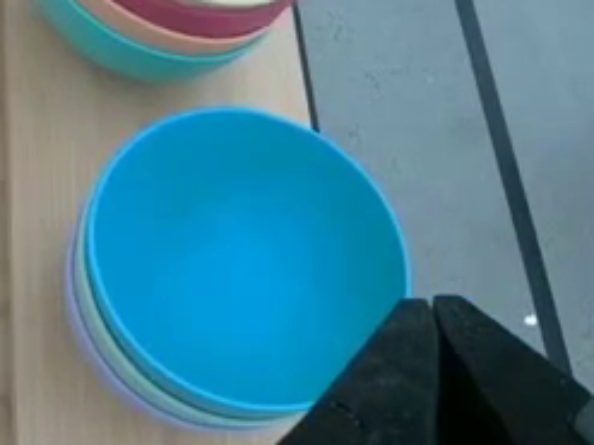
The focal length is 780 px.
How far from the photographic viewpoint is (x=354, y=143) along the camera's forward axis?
170.7 cm

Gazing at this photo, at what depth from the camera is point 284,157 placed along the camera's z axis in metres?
0.396

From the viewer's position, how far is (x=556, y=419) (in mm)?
68

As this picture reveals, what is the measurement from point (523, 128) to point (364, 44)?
0.495 meters

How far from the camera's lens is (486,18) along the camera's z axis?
6.867 ft

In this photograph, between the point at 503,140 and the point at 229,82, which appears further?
the point at 503,140

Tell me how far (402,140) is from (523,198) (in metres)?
0.365

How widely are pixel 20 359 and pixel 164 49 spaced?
174mm

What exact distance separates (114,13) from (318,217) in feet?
0.470

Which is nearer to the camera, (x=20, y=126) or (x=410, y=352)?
(x=410, y=352)

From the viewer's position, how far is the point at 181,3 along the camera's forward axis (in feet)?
1.205

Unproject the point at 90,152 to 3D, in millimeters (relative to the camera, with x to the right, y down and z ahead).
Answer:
(-118, -40, 454)

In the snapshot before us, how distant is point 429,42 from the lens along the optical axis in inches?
76.64

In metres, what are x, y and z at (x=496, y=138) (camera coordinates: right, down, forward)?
(0.508, -0.214, 1.941)

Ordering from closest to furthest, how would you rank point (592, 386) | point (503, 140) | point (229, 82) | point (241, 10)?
point (241, 10) → point (229, 82) → point (592, 386) → point (503, 140)

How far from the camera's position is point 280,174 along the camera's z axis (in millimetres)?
401

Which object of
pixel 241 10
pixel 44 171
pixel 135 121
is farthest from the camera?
pixel 135 121

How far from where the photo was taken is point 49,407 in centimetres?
40.4

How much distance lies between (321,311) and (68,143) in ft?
0.579

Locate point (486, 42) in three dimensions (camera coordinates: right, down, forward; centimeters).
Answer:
(51.5, -48.7, 205.9)

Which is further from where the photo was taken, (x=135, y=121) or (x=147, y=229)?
(x=135, y=121)

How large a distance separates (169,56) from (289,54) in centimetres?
16.5

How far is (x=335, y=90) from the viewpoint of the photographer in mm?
1735
